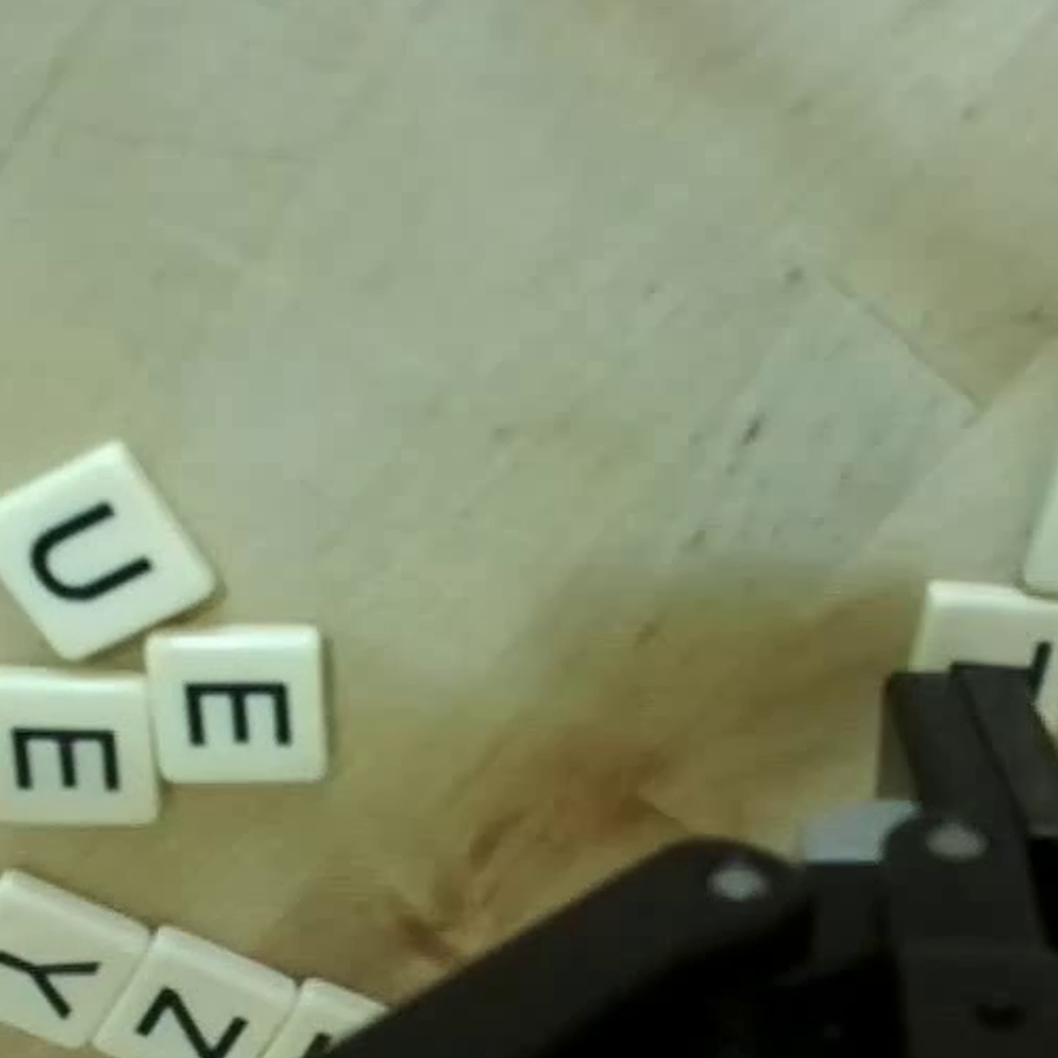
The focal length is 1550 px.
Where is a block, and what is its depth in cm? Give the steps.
Pixel: (77, 537)
Edges: (37, 477), (142, 628)
Size in pixels = √((142 − 37)² + (628 − 477)²) = 184 px
Real size ≈ 1.9 cm
Distance = focal length × real size ÷ size in pixels = 1550 × 1.9 ÷ 184 = 16.0 cm
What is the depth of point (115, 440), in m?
0.161
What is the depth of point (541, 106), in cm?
15.1
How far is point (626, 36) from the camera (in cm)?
14.9
